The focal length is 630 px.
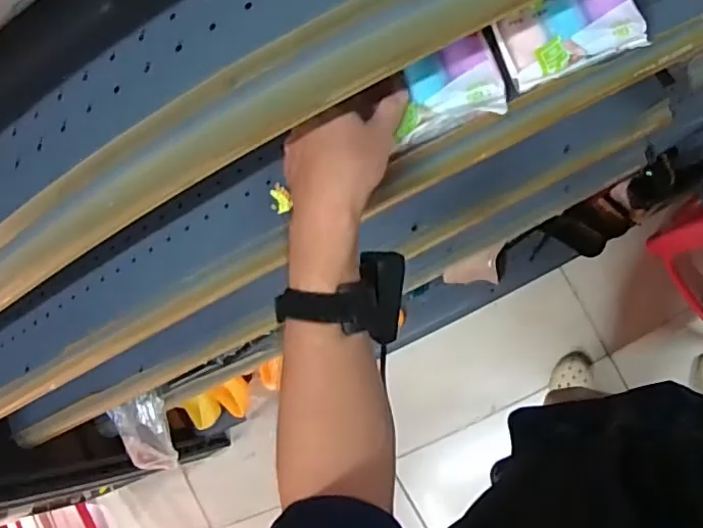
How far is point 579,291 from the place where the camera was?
1.43m

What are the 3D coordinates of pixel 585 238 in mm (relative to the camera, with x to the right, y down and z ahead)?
(498, -50, 1276)

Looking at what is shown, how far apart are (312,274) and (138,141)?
6.13 inches

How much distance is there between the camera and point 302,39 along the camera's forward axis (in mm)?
304

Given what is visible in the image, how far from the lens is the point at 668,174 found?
113.4 cm

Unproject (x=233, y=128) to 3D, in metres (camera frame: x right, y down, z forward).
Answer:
(-0.067, -0.071, 0.338)

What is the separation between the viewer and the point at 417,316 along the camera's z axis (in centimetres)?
142.2

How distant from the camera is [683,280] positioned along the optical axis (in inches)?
50.05

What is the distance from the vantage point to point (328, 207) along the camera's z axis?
0.43 meters

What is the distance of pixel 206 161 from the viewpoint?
0.35 m

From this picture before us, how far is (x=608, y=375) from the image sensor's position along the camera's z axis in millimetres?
1369

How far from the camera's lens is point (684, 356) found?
1.34 m

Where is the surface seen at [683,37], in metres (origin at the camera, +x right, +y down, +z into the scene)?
(0.291, -0.202, 0.477)
